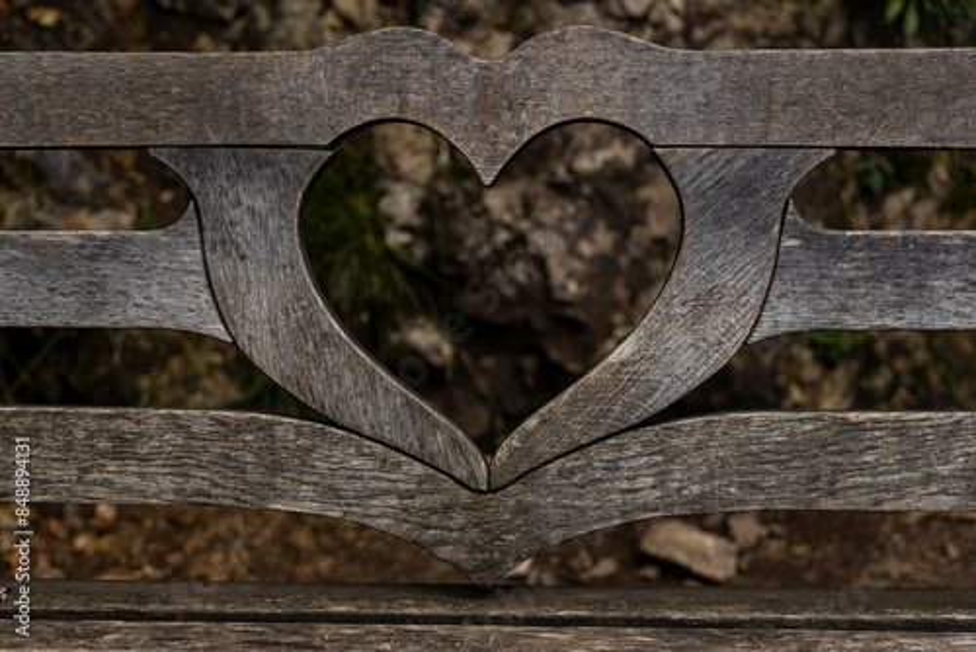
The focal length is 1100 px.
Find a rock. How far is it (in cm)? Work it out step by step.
Location: (691, 549)
Edges: (645, 531), (734, 565)
Span in the image = √((734 - 645)² + (565 - 531)²) = 95 px
Actual span ≈ 10.5 cm
Distance = focal length · actual span / span in the image = 1100 · 10.5 / 95 = 121.6 cm
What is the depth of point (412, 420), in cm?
74.7
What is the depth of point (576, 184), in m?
1.199
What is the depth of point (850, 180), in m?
1.254
